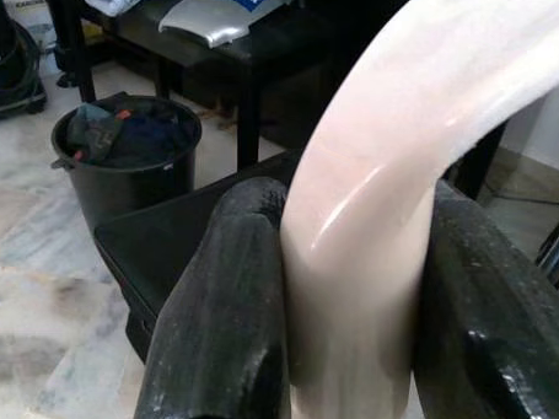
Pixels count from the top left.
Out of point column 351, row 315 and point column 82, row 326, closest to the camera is point column 351, row 315.
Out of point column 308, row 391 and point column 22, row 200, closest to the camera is point column 308, row 391.
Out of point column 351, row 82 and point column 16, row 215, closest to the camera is point column 351, row 82.
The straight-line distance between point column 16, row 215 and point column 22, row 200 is 2.2in.
